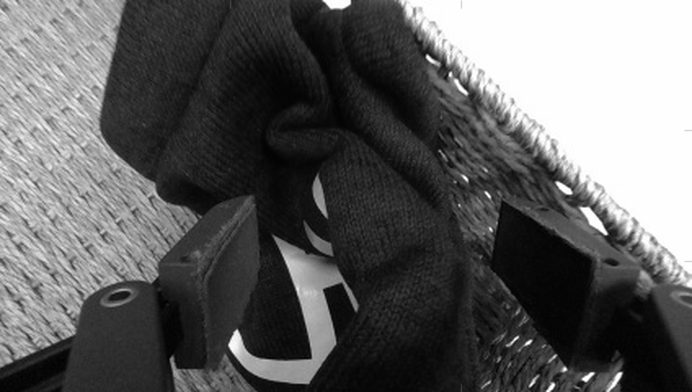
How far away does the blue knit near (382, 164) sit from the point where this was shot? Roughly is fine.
0.11 metres.
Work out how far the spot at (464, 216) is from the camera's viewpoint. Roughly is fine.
0.17 metres.
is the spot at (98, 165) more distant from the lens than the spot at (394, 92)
Yep.
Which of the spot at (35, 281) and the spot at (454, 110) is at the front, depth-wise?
The spot at (454, 110).
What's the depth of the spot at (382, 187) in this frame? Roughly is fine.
0.11 metres.
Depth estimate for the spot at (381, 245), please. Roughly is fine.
0.11 metres.
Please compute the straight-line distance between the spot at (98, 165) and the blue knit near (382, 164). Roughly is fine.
0.18 metres.
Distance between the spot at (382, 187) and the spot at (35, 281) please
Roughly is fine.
0.20 metres.
